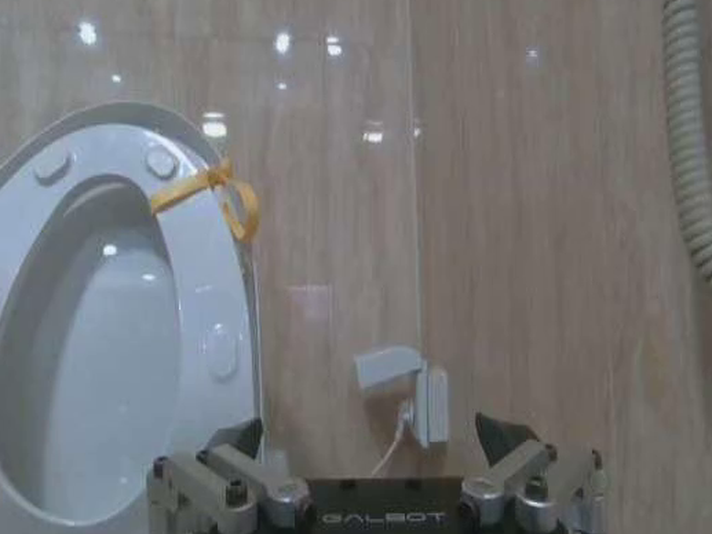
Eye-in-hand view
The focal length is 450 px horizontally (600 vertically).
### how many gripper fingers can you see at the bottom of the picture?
there are two gripper fingers.

### Please compute the straight-line distance between the lid seen at (90,343) and pixel (134,481).
Roughly 14.4 cm.

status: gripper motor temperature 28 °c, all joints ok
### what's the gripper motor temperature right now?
28 °c

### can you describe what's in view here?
it looks like a bathroom, with a white toilet seat on the left that has a yellow strap tied around it, in front of a shiny beige wood-look wall. there's a white wall outlet with its cover flipped open and a cord plugged in near the bottom middle, and a ribbed cream-colored hose or cord hangs on the right. the robot's gripper shows along the bottom edge.

